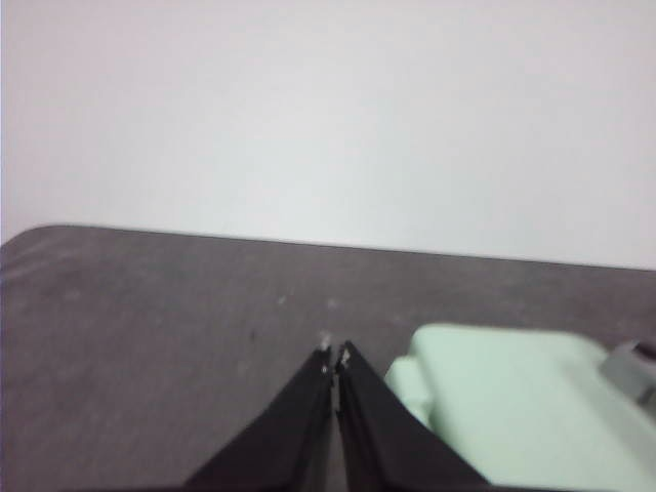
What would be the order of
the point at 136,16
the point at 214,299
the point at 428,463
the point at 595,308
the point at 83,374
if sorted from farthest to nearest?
the point at 595,308 → the point at 136,16 → the point at 214,299 → the point at 83,374 → the point at 428,463

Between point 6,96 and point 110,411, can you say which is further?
point 6,96

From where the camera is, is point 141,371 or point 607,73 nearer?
point 141,371

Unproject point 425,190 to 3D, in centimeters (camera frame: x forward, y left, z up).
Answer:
(73.8, -14.3, 9.0)

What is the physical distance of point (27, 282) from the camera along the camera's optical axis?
545 millimetres

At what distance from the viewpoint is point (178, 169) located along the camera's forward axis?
690mm

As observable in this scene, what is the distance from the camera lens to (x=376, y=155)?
0.71 metres

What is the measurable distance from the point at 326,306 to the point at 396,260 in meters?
0.20

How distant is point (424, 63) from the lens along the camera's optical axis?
25.98 inches

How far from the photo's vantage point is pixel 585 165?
74.8 centimetres

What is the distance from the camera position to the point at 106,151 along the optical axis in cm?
67.0

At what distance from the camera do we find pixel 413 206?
2.456ft

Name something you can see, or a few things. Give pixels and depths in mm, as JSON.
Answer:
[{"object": "griddle cover", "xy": [523, 405], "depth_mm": 312}]

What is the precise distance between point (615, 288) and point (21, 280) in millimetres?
829

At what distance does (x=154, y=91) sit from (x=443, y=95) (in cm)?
40.7

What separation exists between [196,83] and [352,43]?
0.725 ft

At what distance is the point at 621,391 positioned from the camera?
331 mm

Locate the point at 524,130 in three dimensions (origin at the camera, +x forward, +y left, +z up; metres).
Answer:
(0.713, -0.288, 0.177)
